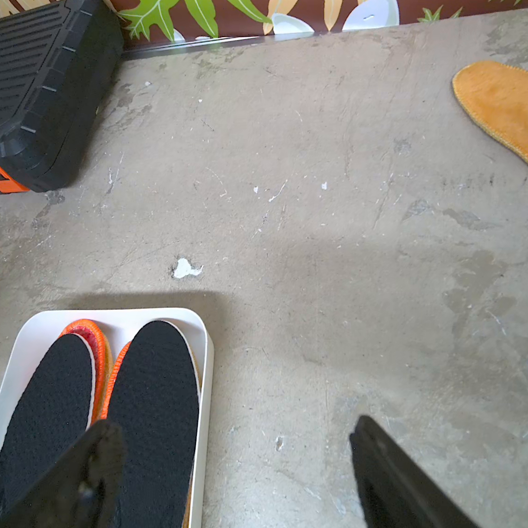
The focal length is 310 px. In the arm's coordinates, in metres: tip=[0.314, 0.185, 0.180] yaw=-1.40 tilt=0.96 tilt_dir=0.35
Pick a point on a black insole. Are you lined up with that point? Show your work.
Black insole: pixel (154, 402)
Going straight down, the gripper lands at: (285, 434)
Gap right in the picture: about -0.095 m
Gap up in the picture: about 0.018 m
Picture right, in the arm's axes = (cos(yaw), sin(yaw)) = (cos(-1.40), sin(-1.40)) = (0.170, -0.985)
Picture up, in the arm's axes = (-sin(yaw), cos(yaw)) = (0.985, 0.170)
Move = gap right * picture right + gap up * picture up = -0.095 * (0.170, -0.985) + 0.018 * (0.985, 0.170) = (0.002, 0.097) m
New position = tip + move = (0.314, 0.185) + (0.002, 0.097) = (0.316, 0.282) m
Length of the move = sqrt(0.002^2 + 0.097^2) = 0.097 m
Lined up (within 0.02 m)? 0.097 >= 0.02, so no
